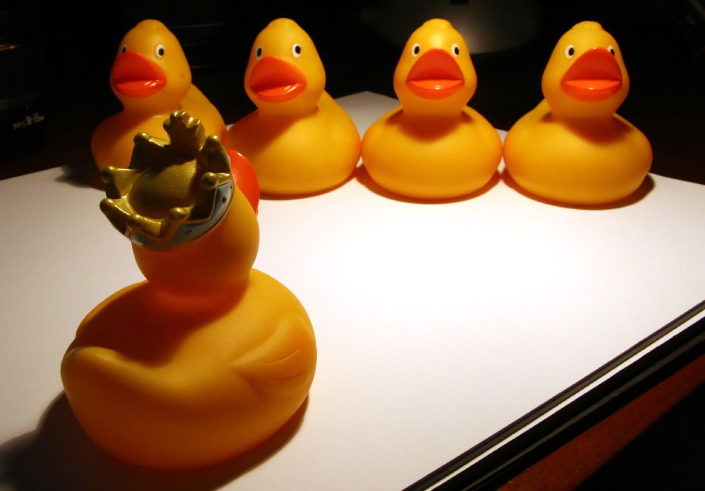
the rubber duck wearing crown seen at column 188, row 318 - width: 6.8 centimetres
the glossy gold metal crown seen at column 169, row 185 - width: 3.8 centimetres
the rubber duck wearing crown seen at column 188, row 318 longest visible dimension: 10.5 centimetres
